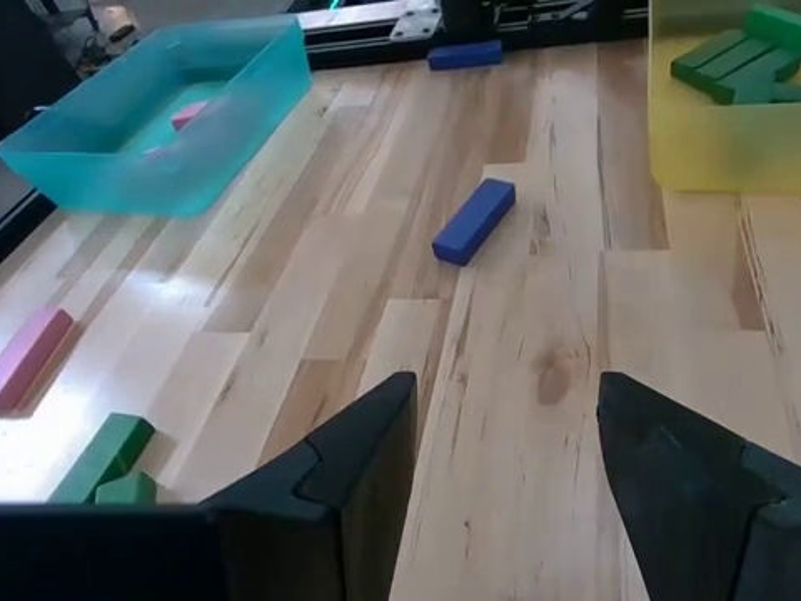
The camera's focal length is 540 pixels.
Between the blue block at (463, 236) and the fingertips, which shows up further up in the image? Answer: The blue block at (463, 236).
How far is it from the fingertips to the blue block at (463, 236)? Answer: 26 centimeters.
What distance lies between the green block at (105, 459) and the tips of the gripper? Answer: 28 centimeters.
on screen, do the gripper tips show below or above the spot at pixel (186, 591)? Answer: Above.
